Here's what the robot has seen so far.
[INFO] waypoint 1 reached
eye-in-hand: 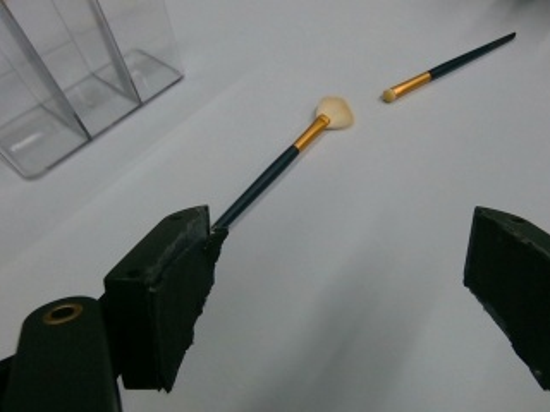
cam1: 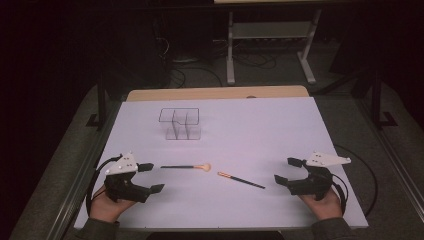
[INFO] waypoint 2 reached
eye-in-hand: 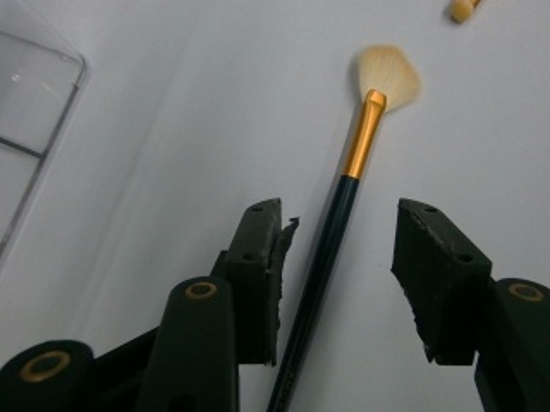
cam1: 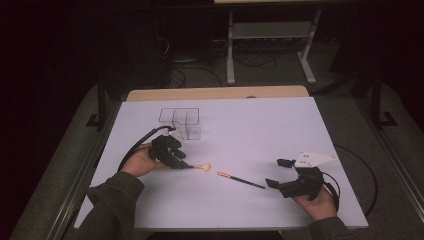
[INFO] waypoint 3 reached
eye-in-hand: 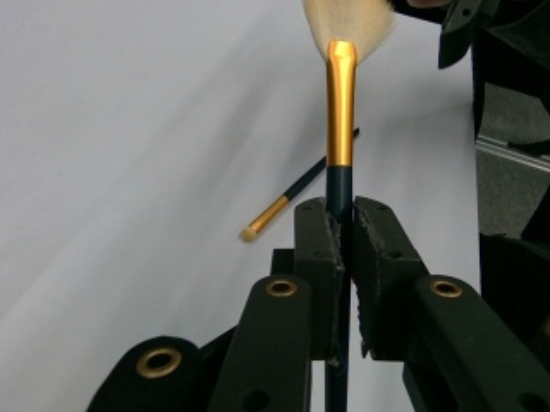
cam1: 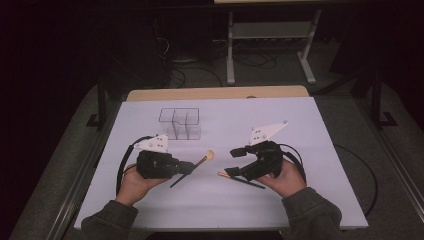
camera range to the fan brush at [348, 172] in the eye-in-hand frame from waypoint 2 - 5.4 inches.
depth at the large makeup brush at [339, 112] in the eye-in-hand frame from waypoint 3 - 3.4 inches.
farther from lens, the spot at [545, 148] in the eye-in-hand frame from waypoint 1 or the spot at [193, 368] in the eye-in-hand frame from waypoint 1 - The spot at [545, 148] in the eye-in-hand frame from waypoint 1.
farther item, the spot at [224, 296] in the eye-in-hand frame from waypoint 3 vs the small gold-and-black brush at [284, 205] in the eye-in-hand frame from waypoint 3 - The small gold-and-black brush at [284, 205] in the eye-in-hand frame from waypoint 3.
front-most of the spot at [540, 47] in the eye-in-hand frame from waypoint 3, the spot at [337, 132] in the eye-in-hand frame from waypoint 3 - The spot at [337, 132] in the eye-in-hand frame from waypoint 3.
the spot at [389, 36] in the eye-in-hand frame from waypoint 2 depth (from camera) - 5.9 inches.
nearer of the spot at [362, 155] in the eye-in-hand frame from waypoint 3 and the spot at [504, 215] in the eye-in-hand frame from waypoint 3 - The spot at [362, 155] in the eye-in-hand frame from waypoint 3.
